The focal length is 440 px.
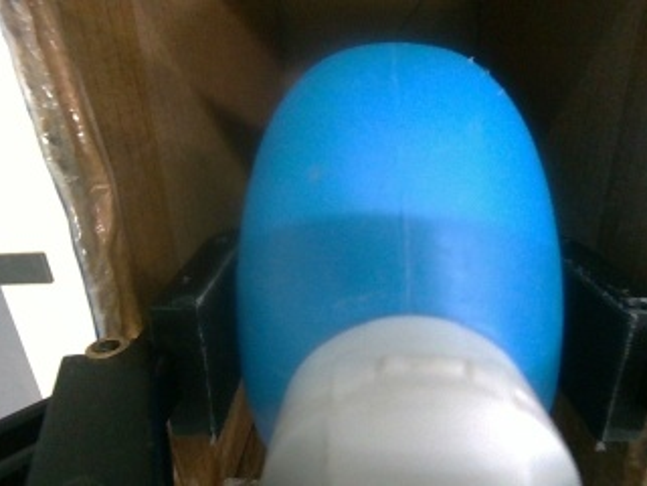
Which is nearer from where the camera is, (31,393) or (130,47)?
(130,47)

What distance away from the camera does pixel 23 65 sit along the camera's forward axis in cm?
6.1

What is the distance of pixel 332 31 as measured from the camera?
0.207m

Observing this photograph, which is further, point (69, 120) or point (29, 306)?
point (29, 306)

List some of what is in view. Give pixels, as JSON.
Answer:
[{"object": "blue bottle", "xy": [401, 233]}]

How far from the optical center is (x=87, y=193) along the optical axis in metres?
0.070

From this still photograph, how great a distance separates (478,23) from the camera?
19.7 centimetres

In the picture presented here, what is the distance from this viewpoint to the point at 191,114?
106 mm

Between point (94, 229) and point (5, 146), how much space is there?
24.6 cm

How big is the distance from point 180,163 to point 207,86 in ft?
0.091

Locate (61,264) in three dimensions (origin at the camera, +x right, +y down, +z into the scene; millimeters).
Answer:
(-167, 14, 287)

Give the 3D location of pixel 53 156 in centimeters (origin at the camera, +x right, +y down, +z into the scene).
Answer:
(-3.9, -1.3, 6.6)

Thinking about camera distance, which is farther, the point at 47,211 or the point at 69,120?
the point at 47,211

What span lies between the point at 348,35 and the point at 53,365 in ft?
0.976

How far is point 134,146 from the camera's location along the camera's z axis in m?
0.081

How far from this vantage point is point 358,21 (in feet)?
0.672

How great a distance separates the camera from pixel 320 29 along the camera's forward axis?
20.7 centimetres

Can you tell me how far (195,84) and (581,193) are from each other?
9.6 cm
